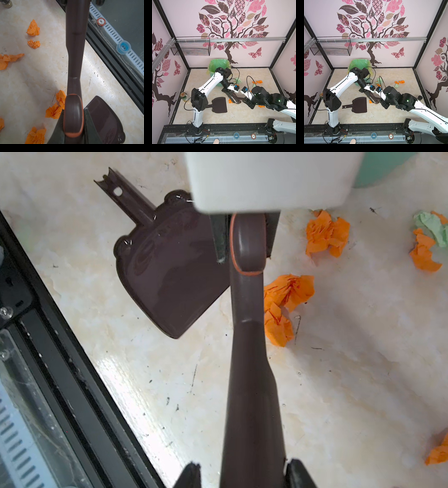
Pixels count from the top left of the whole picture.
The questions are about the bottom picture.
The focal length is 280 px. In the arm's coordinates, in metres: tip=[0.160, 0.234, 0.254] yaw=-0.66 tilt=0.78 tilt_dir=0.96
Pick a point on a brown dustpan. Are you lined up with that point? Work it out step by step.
Brown dustpan: at (172, 271)
Going straight down, the gripper lands at: (238, 476)
Gap right in the image ~ -0.097 m
Gap up in the image ~ 0.185 m
Image right, in the arm's axes = (cos(yaw), sin(yaw)) = (cos(-0.66), sin(-0.66)) = (0.790, -0.613)
Image up, in the arm's axes = (-sin(yaw), cos(yaw)) = (0.613, 0.790)
Move = gap right * image right + gap up * image up = -0.097 * (0.790, -0.613) + 0.185 * (0.613, 0.790) = (0.037, 0.206) m
Goal = tip + move = (0.160, 0.234) + (0.037, 0.206) = (0.197, 0.440) m
Length of the move = sqrt(0.037**2 + 0.206**2) = 0.209 m
Lined up (within 0.02 m)? 0.209 >= 0.02, so no
